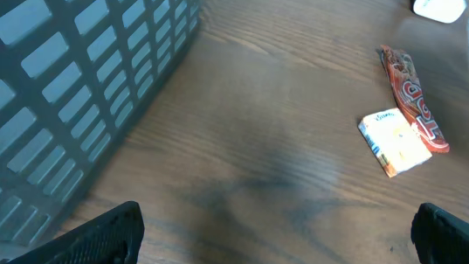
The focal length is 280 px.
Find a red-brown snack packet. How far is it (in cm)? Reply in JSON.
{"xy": [395, 58], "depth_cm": 42.3}
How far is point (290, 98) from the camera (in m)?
0.37
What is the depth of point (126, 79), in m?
0.24
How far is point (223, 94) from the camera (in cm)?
35.0
